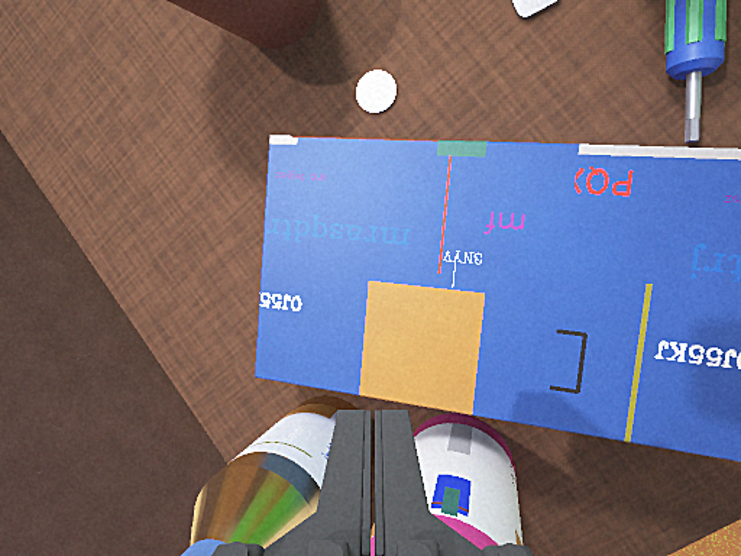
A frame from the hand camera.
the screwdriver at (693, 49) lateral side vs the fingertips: Right.
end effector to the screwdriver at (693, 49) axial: 135 millimeters.
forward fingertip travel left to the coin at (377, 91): 187 millimeters.
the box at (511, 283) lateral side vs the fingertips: Right.
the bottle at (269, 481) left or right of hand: Left.
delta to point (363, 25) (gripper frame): Left 6 millimeters / up 107 millimeters / forward 203 millimeters.
